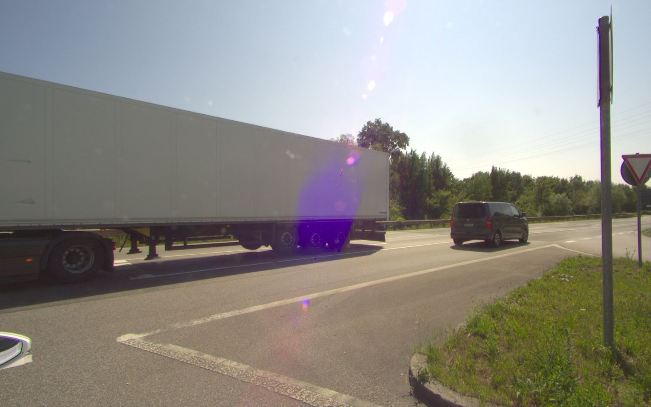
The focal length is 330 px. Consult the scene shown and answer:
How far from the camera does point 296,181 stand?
36.5 feet

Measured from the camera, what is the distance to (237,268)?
352 inches

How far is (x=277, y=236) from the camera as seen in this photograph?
1065 cm

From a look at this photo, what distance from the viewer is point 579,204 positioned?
7668 cm

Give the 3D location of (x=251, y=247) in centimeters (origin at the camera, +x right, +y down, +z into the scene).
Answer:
(-276, 133, 1235)

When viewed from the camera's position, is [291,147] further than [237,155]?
Yes

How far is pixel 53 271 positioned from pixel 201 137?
4.85 m

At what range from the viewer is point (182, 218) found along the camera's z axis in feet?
27.9

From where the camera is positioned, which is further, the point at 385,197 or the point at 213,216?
the point at 385,197

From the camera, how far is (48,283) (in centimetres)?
699

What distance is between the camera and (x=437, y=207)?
1907 inches

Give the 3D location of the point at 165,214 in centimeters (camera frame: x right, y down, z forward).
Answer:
(-411, 12, 855)

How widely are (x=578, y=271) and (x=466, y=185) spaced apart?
66.9 metres

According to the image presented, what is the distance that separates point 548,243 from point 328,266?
42.1 feet

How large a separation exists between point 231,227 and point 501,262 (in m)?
8.22

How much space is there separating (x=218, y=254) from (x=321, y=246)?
3674 millimetres

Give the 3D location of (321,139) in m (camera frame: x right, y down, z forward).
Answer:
(-0.17, -2.41, 11.87)

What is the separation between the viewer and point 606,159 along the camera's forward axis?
10.3 ft

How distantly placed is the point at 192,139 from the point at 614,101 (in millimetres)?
8414

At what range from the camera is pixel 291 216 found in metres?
11.0

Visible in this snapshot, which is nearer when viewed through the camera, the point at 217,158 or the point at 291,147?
the point at 217,158

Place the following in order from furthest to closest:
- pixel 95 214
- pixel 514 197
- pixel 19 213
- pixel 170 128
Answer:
pixel 514 197, pixel 170 128, pixel 95 214, pixel 19 213

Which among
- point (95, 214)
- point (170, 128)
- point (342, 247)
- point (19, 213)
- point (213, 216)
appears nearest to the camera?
point (19, 213)
